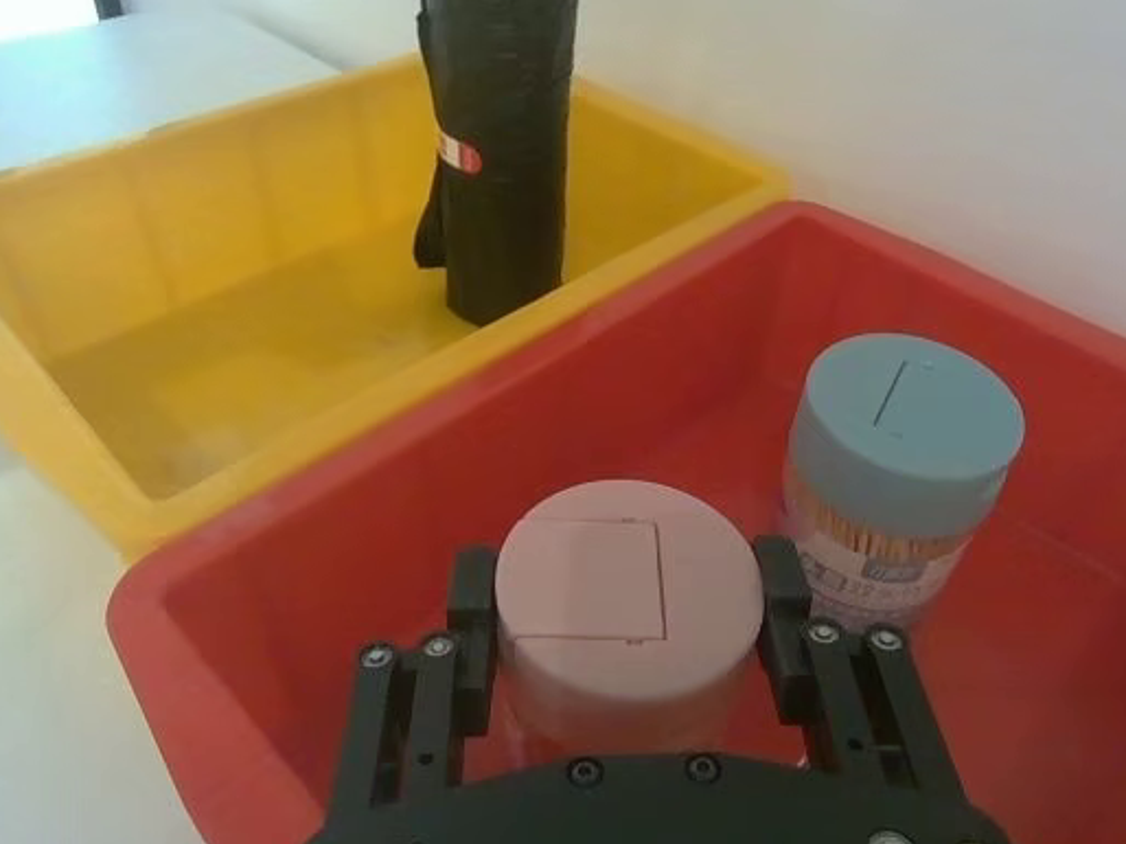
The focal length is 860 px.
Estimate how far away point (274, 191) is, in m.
0.342
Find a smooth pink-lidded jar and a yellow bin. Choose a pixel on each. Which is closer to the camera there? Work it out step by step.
Smooth pink-lidded jar: pixel (627, 586), depth ≈ 15.9 cm
Yellow bin: pixel (180, 308), depth ≈ 33.8 cm
Depths: 15.9 < 33.8
Closer to the camera: smooth pink-lidded jar
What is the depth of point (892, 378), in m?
0.200
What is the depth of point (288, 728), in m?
0.211
